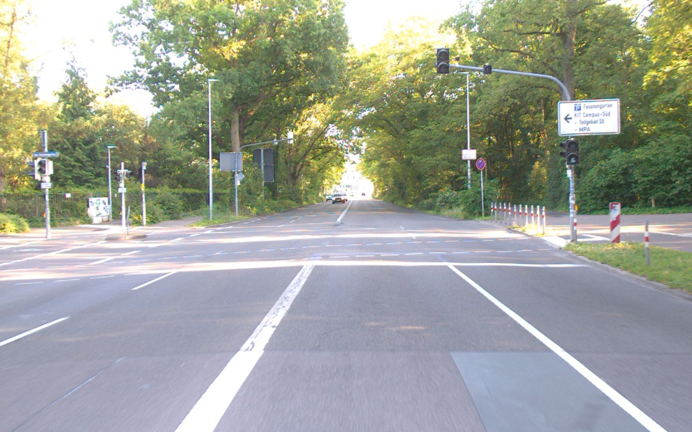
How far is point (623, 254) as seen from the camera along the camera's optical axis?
52.9ft

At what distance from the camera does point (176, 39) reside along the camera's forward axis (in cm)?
4916

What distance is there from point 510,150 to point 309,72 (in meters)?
24.6

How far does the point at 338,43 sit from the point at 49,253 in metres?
30.3

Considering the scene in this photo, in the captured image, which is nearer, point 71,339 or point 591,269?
point 71,339

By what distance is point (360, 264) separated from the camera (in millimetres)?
15940

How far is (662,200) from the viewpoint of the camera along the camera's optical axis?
38480 millimetres

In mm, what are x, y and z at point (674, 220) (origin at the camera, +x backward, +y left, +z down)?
(-29966, -13755, 180)

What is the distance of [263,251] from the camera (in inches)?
839

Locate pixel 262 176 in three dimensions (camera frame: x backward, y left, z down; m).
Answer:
(-63.96, 7.31, -3.33)

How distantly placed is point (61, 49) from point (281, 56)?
1423 centimetres

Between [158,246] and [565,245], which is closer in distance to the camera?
[565,245]

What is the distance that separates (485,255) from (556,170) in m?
30.1

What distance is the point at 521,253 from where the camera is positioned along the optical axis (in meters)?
18.7

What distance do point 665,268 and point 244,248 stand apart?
13.0 metres

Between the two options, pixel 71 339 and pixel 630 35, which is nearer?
pixel 71 339

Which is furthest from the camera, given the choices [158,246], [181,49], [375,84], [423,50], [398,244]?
[375,84]

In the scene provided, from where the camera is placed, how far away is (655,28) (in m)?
23.8

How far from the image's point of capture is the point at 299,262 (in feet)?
54.6

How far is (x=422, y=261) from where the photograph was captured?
16621mm

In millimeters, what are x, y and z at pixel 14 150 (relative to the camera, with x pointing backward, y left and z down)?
(-42570, 19008, -3595)

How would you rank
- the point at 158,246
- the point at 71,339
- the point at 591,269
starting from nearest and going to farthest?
the point at 71,339, the point at 591,269, the point at 158,246

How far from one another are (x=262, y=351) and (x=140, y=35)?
50959 mm
